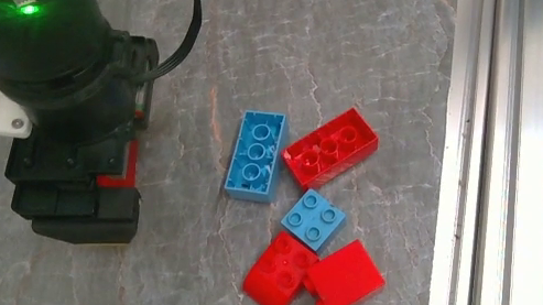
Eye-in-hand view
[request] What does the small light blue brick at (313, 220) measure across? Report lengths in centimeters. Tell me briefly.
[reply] Close to 3.3 cm.
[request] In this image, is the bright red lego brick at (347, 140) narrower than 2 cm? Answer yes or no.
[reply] No
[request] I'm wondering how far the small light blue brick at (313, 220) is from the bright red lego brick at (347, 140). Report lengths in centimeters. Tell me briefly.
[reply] Around 6.7 cm.
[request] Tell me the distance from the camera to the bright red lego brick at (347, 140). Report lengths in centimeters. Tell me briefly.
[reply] Estimated at 31.7 cm.
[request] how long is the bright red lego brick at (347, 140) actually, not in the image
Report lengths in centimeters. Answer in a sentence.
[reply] It comes to about 6.4 cm.
